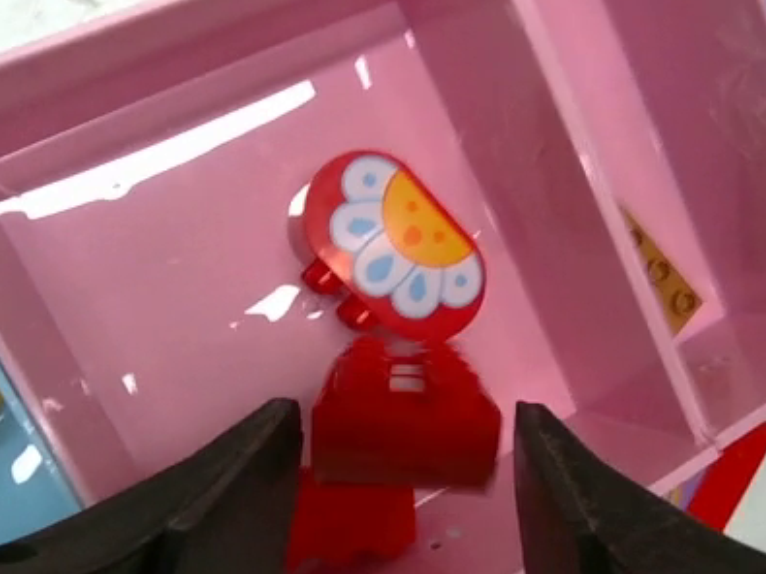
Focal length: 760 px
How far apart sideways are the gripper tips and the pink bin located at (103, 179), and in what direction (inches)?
left 3.7
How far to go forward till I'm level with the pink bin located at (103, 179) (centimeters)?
9.9
